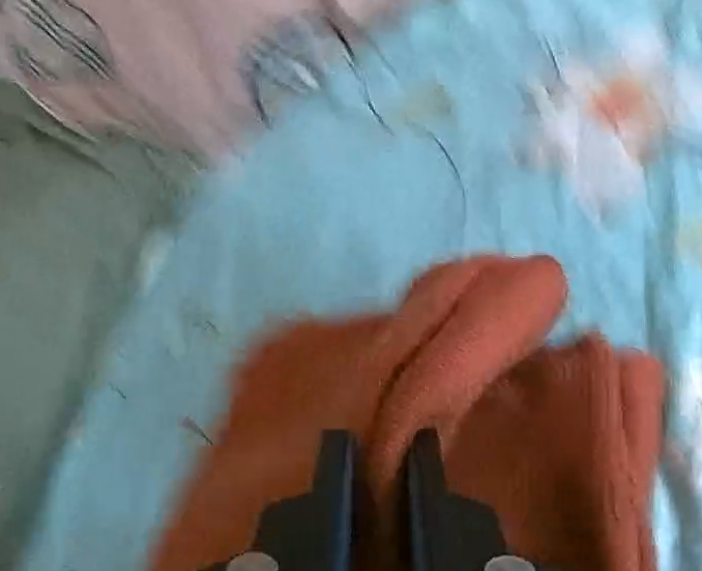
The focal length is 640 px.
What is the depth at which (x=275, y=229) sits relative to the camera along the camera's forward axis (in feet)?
1.51

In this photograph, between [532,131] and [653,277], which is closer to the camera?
[653,277]

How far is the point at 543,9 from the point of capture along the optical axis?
0.34 meters

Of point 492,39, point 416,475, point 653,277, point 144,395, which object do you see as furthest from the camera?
point 144,395

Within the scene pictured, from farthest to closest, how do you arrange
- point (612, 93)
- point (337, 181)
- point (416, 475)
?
point (337, 181), point (612, 93), point (416, 475)

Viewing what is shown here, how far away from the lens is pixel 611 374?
16.5 centimetres

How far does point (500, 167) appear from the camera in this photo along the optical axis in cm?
31.2

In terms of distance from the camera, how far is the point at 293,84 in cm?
54.8

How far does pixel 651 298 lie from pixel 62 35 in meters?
0.62

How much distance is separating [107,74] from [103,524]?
0.45 meters

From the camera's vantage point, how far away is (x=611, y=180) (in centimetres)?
25.5

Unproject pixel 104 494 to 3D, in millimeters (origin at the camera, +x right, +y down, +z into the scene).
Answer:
(-197, 165, 462)

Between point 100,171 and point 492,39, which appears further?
point 100,171

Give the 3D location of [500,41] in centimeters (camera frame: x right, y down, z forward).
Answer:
(8.9, -14.6, 35.7)

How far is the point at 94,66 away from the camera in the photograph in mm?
613

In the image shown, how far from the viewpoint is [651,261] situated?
0.738ft

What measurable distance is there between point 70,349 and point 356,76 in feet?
1.24

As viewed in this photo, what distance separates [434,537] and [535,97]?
0.28 metres

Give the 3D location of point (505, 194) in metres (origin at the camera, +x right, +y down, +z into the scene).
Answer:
(0.075, -0.044, 0.300)

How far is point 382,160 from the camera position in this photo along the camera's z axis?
0.40m

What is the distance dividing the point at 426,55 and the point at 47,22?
429 mm

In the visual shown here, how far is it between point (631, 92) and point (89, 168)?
575 mm

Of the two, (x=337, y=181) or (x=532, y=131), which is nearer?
(x=532, y=131)
